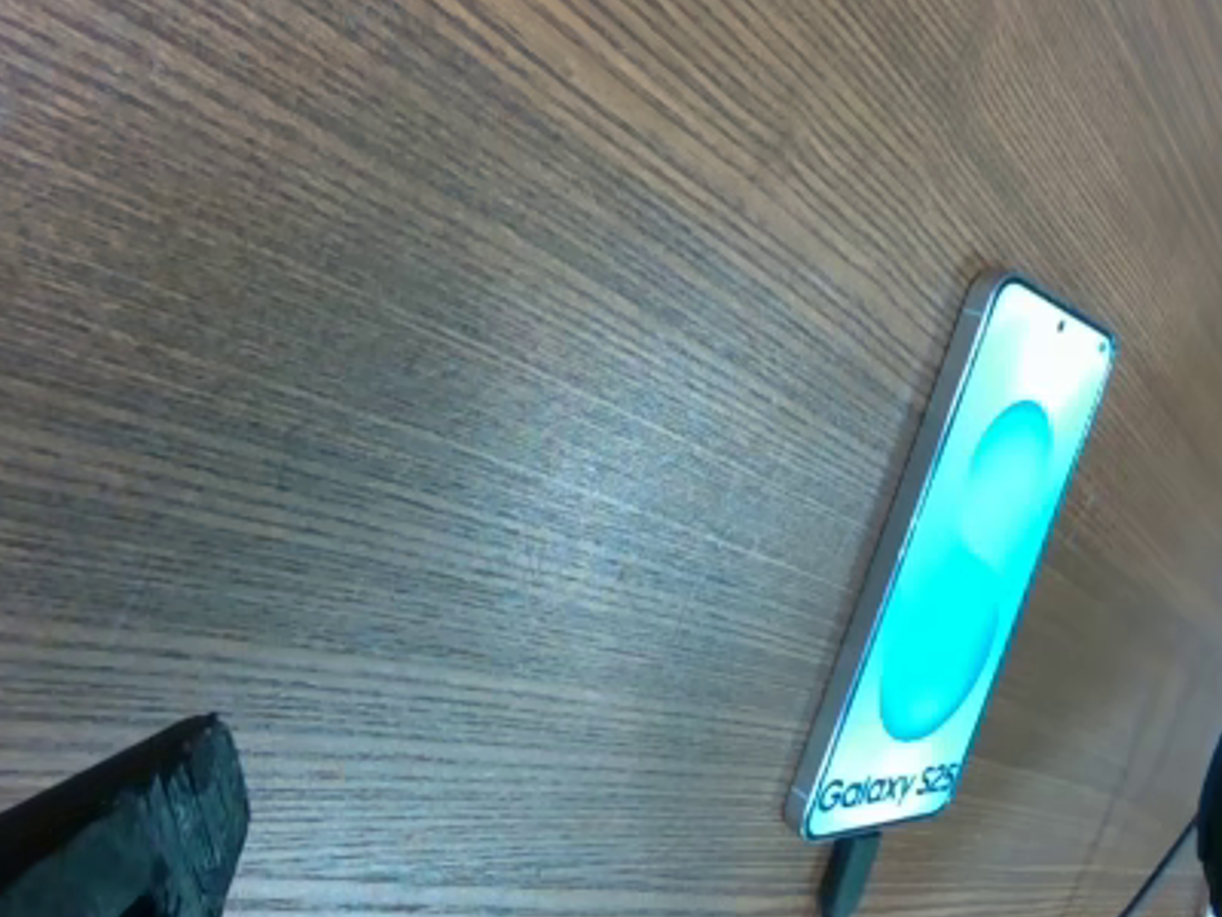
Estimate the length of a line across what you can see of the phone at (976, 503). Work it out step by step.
Physical size ≈ 14.5 cm
Edges: (858, 830), (1051, 298)
Size in the image = √((1051 − 858)² + (830 − 298)²) = 566 px
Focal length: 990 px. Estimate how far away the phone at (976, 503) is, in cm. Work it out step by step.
Distance = focal length × physical size ÷ size in the image = 990 × 14.5 ÷ 566 = 25.4 cm
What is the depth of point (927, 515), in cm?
23.7
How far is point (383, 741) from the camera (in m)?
0.155
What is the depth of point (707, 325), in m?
0.178
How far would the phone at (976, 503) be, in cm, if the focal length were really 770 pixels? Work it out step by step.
Distance = focal length × physical size ÷ size in the image = 770 × 14.5 ÷ 566 = 19.7 cm
